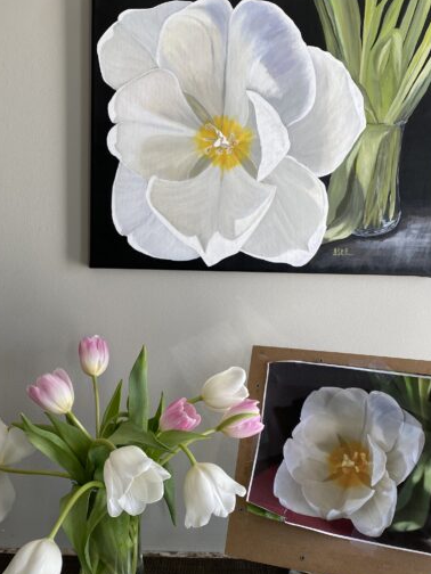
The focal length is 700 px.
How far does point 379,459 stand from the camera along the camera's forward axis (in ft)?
3.40

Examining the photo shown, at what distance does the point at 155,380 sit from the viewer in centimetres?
121

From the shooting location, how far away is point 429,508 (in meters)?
1.02

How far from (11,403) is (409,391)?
0.67m

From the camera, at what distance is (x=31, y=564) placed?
848 mm

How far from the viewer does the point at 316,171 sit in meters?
1.14

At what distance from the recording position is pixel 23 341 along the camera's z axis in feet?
4.00

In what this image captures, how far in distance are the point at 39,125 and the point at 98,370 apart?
17.5 inches

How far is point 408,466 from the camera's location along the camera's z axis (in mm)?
1032

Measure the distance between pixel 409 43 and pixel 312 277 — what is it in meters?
0.41

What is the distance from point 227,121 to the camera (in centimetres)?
115

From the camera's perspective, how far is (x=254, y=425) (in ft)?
3.15

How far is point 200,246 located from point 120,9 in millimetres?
405

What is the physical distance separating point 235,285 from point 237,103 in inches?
11.9

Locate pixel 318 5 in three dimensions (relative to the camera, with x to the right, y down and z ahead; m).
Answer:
(0.17, -0.45, 1.13)

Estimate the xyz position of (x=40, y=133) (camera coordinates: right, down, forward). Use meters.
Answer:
(-0.29, -0.26, 1.19)

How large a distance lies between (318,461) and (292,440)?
0.05 m

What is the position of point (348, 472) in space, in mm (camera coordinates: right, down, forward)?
(203, 283, 1060)
